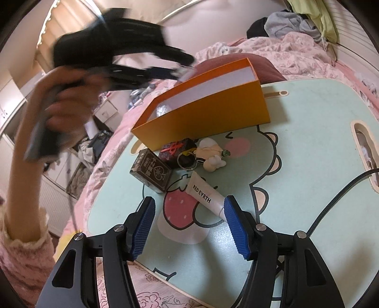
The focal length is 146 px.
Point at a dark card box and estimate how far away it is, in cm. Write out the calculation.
Pixel: (150, 172)
Edge pixels: (143, 183), (160, 160)
Apparent size = sqrt((160 - 143)^2 + (183 - 160)^2) = 29 px
Physical size: about 4.1 cm
Depth = focal length * physical size / apparent size = 146 * 4.1 / 29 = 20.6 cm
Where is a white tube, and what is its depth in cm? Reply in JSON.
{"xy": [205, 197], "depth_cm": 15.1}
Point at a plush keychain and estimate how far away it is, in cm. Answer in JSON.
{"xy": [211, 154], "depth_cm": 16.8}
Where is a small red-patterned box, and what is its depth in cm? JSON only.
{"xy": [176, 149], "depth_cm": 20.6}
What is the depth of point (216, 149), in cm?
16.9
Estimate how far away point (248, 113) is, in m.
0.17
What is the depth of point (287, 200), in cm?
11.0
